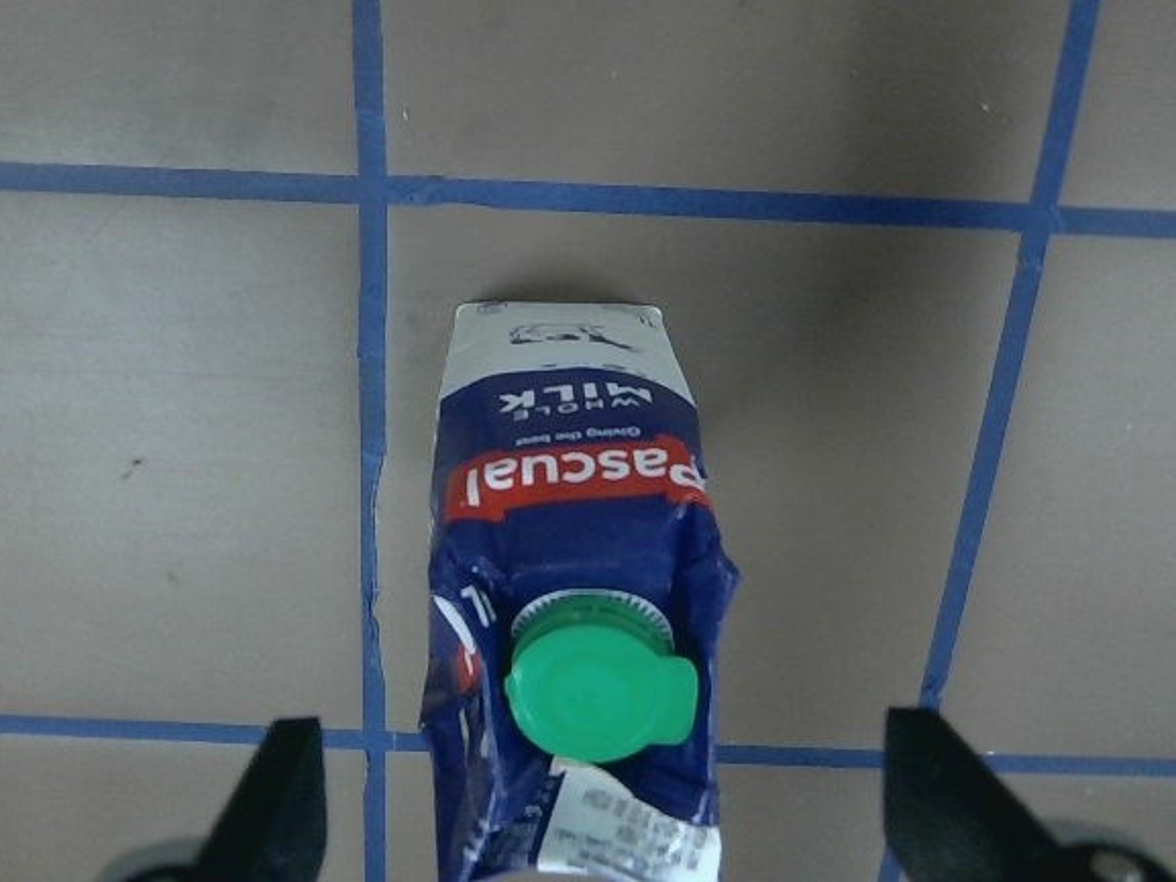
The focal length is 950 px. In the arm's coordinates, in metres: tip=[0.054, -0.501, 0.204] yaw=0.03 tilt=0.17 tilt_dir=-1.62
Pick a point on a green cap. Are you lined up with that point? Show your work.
Green cap: pixel (600, 695)
Going straight down, the gripper lands at: (592, 680)
Gap right in the image ~ 0.002 m
Gap up in the image ~ -0.003 m
Image right, in the arm's axes = (cos(yaw), sin(yaw)) = (cos(0.03), sin(0.03)) = (1.000, 0.030)
Image up, in the arm's axes = (-sin(yaw), cos(yaw)) = (-0.030, 1.000)
Move = gap right * image right + gap up * image up = 0.002 * (1.000, 0.030) + (-0.003) * (-0.030, 1.000) = (0.002, -0.003) m
Target = tip + move = (0.054, -0.501) + (0.002, -0.003) = (0.056, -0.504) m
Length of the move = sqrt(0.002**2 + (-0.003)**2) = 0.004 m
Lined up (within 0.02 m)? 0.004 < 0.02, so yes
